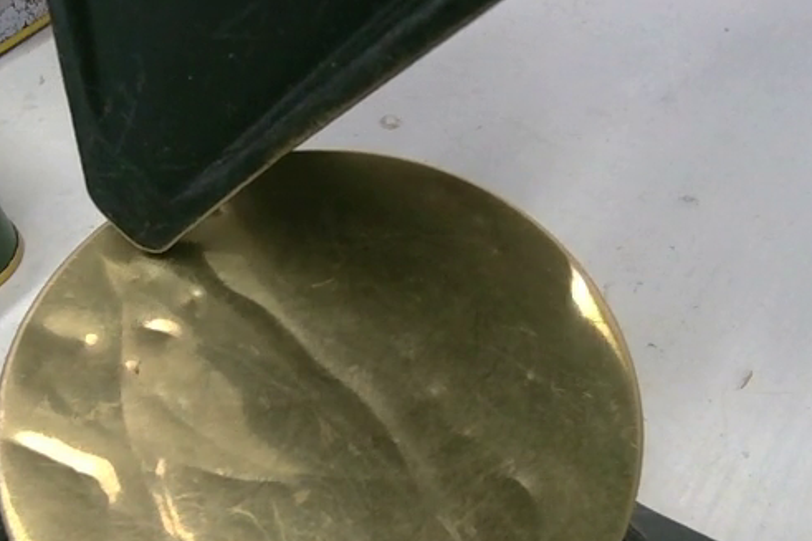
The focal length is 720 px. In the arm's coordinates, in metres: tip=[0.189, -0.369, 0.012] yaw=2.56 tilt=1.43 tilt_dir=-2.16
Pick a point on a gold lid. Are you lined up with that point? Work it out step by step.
Gold lid: at (321, 454)
Going straight down, the gripper lands at: (331, 461)
Offset right in the image ≈ -0.001 m
Offset up in the image ≈ -0.026 m
Image right, in the arm's axes = (cos(yaw), sin(yaw)) = (cos(2.56), sin(2.56)) = (-0.836, 0.549)
Image up, in the arm's axes = (-sin(yaw), cos(yaw)) = (-0.549, -0.836)
Move = offset right × image right + offset up × image up = -0.001 × (-0.836, 0.549) + (-0.026) × (-0.549, -0.836) = (0.015, 0.021) m
Goal = tip + move = (0.189, -0.369) + (0.015, 0.021) = (0.204, -0.348) m
Distance to move = √(0.015² + 0.021²) = 0.026 m
Lined up (within 0.02 m)? 0.026 ≥ 0.02, so no
